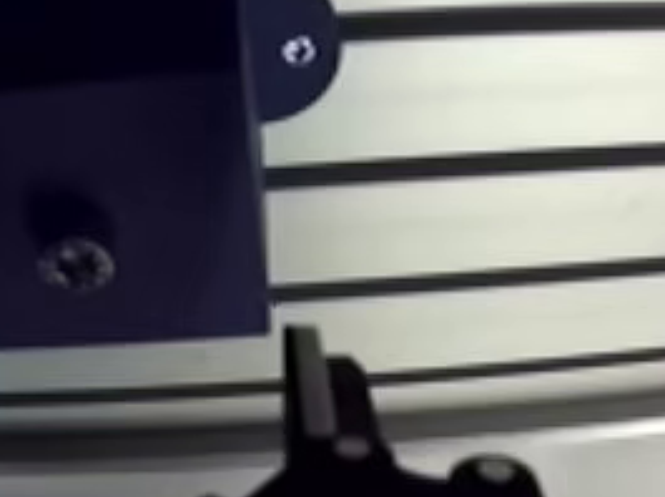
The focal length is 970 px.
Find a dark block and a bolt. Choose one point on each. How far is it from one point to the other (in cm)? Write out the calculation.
Dark block: pixel (61, 119), depth ≈ 17.9 cm
Bolt: pixel (74, 264), depth ≈ 19.7 cm
Offset across the image ≈ 2.8 cm
Depth offset = 19.7 - 17.9 = 1.8 cm
Distance = √(offset across the image² + depth offset²) = √(2.8² + 1.8²) = 3.3 cm
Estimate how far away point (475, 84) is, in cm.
25.7
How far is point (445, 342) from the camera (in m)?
0.335
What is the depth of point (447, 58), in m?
0.252
